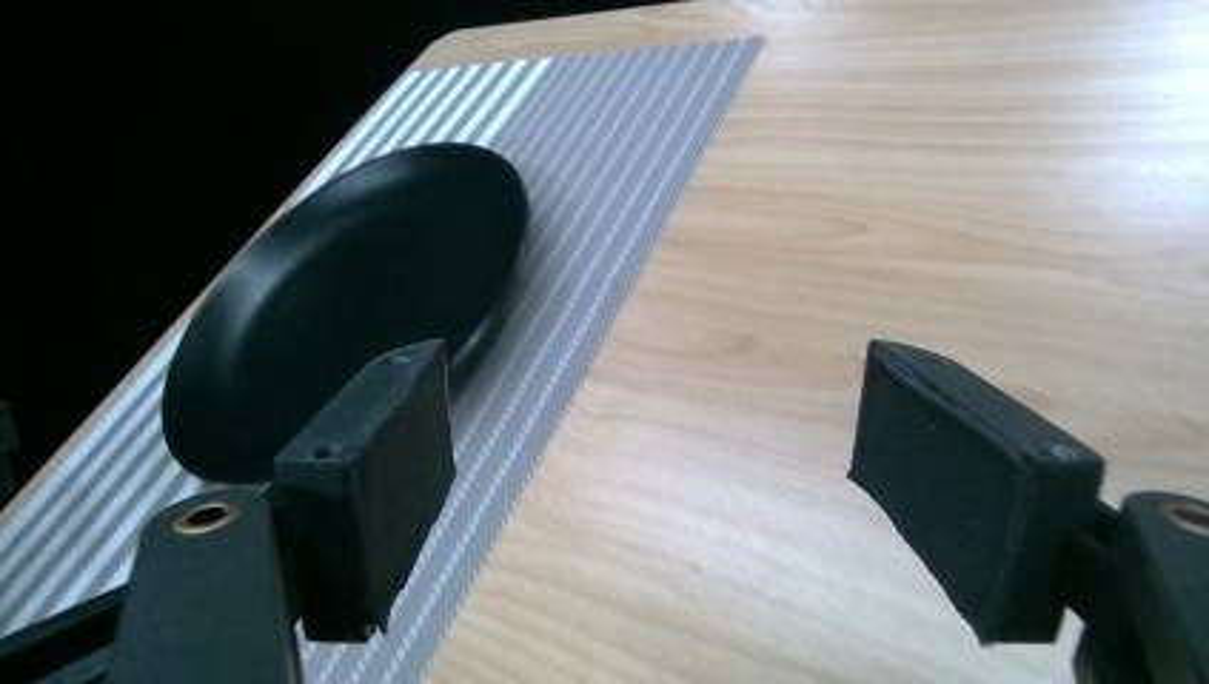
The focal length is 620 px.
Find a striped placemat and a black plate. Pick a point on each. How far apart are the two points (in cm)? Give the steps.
Striped placemat: at (603, 121), depth ~ 35.6 cm
Black plate: at (374, 272), depth ~ 34.1 cm
Gap in the image plane ~ 15.4 cm
Depth gap = 35.6 - 34.1 = 1.5 cm
Total distance = sqrt(gap in the image plane**2 + depth gap**2) = sqrt(15.4**2 + 1.5**2) = 15.5 cm
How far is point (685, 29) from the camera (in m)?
0.382
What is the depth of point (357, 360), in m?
0.307
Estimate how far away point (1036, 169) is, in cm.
22.9
